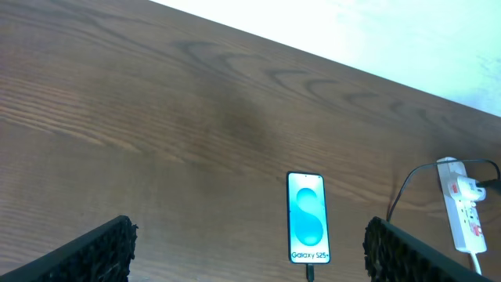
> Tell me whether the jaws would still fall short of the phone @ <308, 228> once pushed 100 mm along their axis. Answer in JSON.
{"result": true}
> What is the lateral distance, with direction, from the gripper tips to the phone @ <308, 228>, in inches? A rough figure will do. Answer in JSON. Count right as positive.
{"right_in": 4}
